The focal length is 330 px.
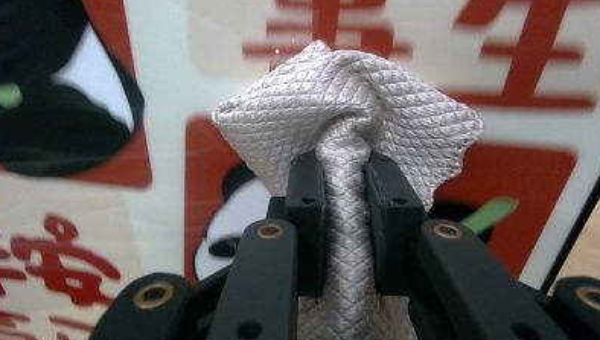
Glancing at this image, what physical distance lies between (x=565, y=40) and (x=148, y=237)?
16.5cm

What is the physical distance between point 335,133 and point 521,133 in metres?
0.07

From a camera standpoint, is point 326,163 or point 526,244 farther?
point 526,244

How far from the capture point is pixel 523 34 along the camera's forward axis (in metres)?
0.10

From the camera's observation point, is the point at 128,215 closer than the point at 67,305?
Yes

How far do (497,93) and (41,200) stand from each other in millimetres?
175

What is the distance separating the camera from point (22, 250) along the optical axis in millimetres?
152

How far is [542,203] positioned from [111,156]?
162 millimetres

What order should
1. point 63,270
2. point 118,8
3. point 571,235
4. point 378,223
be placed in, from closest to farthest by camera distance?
point 378,223 → point 118,8 → point 571,235 → point 63,270

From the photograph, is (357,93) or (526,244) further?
(526,244)

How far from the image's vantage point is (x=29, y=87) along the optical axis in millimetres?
115

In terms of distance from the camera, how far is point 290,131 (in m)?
0.09

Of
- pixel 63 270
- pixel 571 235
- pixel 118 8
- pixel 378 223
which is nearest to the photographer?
pixel 378 223

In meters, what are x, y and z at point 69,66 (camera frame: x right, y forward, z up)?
(-0.077, 0.111, 0.035)

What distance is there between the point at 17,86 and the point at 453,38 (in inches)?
5.76

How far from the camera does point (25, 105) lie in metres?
0.12

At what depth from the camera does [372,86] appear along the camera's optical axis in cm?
8.9

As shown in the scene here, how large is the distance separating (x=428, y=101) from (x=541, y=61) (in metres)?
0.04

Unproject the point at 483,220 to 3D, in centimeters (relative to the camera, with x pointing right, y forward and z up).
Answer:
(7.1, 12.6, -1.9)

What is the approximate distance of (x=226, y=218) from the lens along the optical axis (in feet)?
0.44

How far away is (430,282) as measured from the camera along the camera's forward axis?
0.223ft

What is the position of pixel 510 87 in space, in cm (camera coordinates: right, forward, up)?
(6.9, 10.5, 2.7)

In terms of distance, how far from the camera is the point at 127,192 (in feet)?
0.43
